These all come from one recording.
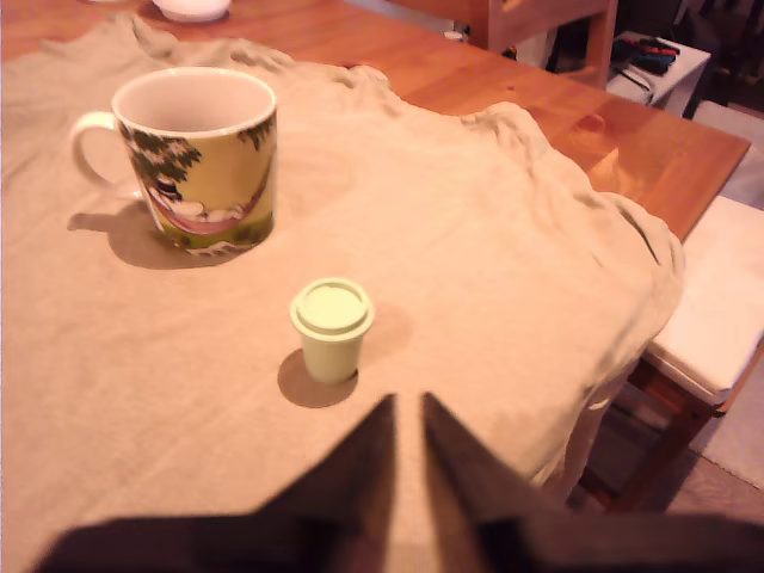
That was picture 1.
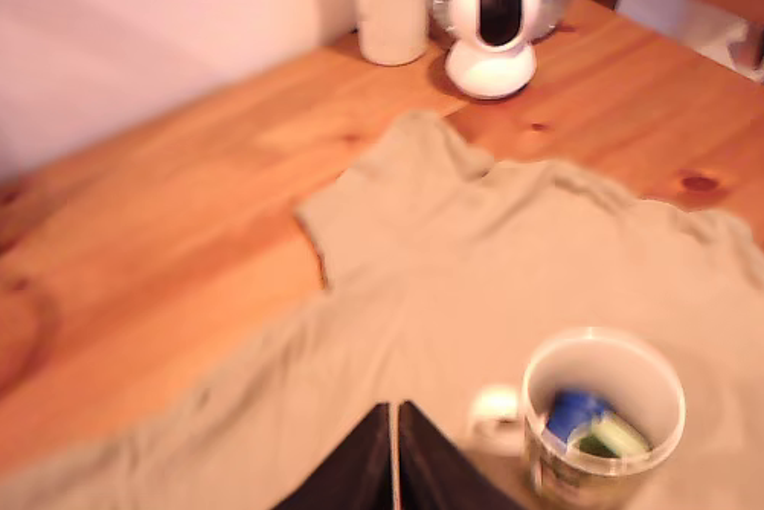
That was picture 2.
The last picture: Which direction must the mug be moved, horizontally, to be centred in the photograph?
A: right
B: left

B

